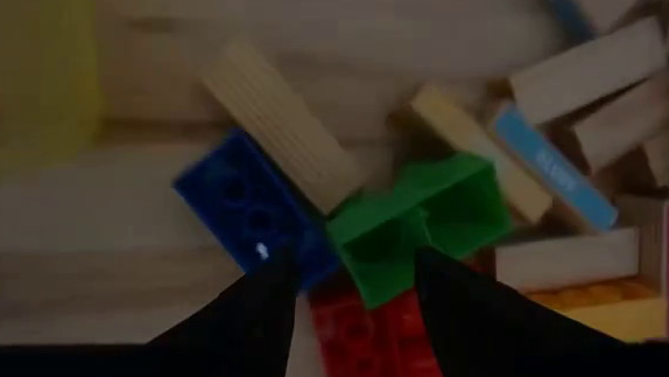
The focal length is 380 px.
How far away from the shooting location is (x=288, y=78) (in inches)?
6.30

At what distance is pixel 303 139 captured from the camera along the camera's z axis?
0.511 feet

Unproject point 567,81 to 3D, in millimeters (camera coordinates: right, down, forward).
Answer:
(103, -47, 170)

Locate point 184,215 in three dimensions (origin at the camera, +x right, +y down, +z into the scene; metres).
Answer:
(-0.064, 0.012, 0.159)

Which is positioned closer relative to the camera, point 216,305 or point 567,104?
point 216,305

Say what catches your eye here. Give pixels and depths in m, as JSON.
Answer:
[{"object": "blue brick", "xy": [252, 214], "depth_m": 0.148}, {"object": "green brick", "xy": [413, 221], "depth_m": 0.143}, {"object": "red brick", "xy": [354, 334], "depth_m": 0.157}]

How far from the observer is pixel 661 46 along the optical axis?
17.5 cm

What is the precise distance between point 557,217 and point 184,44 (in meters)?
0.181

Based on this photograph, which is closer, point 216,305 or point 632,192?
point 216,305

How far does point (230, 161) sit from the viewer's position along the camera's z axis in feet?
0.473

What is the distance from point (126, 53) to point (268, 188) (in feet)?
0.257

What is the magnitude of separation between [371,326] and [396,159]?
0.242 ft

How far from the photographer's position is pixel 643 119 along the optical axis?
180 mm

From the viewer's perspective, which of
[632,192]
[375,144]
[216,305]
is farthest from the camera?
[632,192]

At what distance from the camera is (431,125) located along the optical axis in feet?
0.503

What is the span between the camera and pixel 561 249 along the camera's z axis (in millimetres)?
179

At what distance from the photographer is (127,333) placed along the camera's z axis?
0.161 metres

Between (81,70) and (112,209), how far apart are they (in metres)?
0.056
